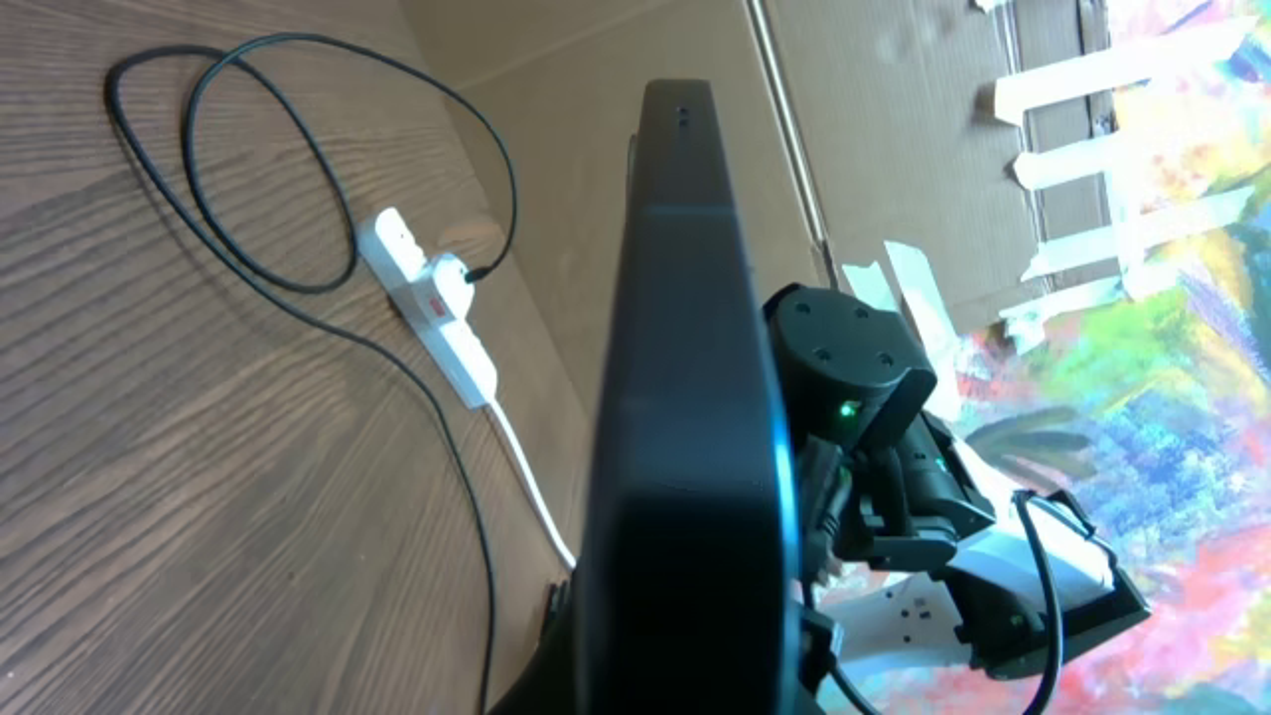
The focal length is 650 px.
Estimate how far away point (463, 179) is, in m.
0.862
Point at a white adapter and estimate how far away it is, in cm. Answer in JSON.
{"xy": [429, 290], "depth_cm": 55.5}
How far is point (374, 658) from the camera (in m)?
0.397
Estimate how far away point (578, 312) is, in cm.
100.1
